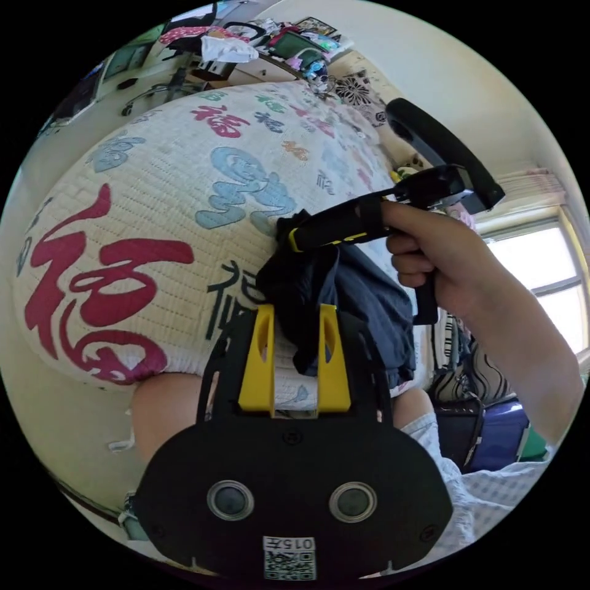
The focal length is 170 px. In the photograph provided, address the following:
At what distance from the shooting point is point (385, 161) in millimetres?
1246

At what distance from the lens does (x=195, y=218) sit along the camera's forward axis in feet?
0.554

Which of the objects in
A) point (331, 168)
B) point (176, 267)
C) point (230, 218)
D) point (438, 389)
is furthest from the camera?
point (438, 389)

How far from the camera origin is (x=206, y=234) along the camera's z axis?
0.177 metres

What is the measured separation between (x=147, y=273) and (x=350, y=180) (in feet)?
1.983

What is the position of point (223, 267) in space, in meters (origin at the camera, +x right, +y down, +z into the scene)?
(-0.086, -0.040, 0.187)

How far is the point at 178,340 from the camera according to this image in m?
0.143

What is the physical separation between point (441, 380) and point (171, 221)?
1609mm

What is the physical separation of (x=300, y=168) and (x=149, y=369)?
1.459 feet

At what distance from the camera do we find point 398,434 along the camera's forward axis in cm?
4.3

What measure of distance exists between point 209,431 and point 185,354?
0.434 feet

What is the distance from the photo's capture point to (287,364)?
0.736 ft

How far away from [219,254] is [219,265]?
0.014 metres

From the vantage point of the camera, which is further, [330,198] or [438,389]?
[438,389]

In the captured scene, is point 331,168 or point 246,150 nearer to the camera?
point 246,150

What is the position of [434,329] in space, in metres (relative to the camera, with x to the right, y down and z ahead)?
(0.841, 0.174, 0.848)

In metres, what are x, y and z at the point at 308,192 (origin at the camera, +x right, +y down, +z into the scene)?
(0.023, -0.227, 0.318)

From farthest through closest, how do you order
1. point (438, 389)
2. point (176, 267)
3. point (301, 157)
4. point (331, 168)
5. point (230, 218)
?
point (438, 389), point (331, 168), point (301, 157), point (230, 218), point (176, 267)

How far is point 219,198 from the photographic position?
195 millimetres

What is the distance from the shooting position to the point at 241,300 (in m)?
0.196

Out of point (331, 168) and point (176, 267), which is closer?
point (176, 267)

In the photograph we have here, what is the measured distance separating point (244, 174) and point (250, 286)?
191mm

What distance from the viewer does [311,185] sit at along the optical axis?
0.331m
